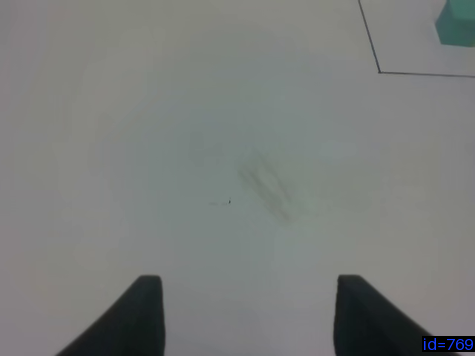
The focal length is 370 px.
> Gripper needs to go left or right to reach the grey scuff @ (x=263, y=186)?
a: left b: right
b
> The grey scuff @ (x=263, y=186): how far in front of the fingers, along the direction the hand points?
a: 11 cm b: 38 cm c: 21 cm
c
